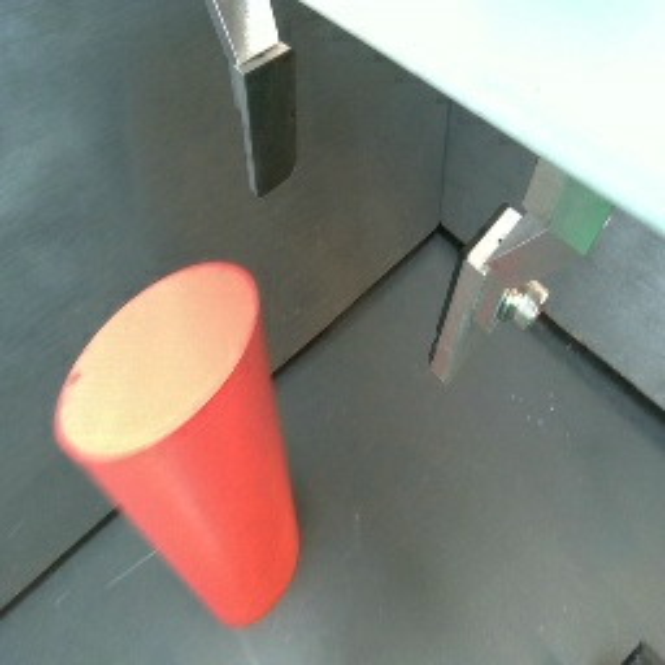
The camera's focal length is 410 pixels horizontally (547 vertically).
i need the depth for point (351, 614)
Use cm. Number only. 21.0
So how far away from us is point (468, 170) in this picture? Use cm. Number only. 32.6
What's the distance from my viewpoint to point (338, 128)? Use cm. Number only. 28.9
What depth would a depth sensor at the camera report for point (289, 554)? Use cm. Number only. 20.2
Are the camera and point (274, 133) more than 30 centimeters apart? No.
